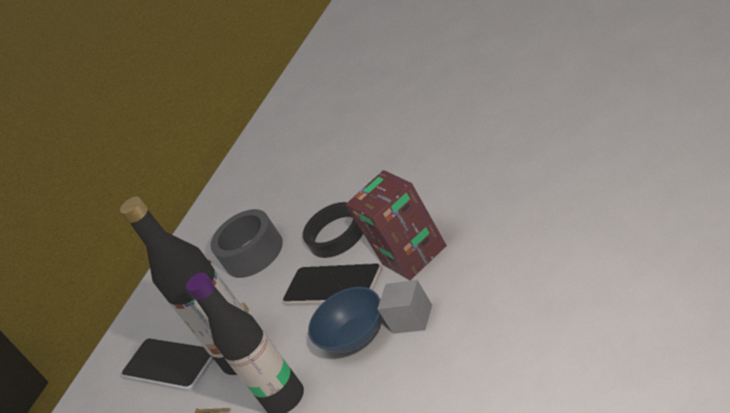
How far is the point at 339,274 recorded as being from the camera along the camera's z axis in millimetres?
1683

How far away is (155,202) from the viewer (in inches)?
135.94

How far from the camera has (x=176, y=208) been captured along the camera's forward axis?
3375mm

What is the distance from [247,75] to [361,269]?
87.07 inches

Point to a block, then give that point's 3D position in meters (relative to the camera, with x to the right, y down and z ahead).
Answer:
[405, 306], at (0.052, 0.130, 1.508)

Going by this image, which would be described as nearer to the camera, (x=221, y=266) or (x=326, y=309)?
(x=326, y=309)

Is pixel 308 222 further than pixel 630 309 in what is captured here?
Yes

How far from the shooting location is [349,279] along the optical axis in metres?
1.667

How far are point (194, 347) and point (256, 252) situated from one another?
0.172 meters

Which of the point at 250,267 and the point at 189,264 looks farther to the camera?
the point at 250,267

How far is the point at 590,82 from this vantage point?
1773mm

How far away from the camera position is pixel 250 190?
1969 mm

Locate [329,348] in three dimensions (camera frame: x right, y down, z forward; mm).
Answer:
(-47, 187, 1533)

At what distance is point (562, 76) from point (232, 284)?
60.4cm

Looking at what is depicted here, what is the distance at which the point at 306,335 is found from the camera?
1.630 metres

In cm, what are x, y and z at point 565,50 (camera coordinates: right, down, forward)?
(32.0, -25.0, 186.4)

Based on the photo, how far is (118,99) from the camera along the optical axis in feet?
13.385

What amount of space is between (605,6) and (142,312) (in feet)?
2.939
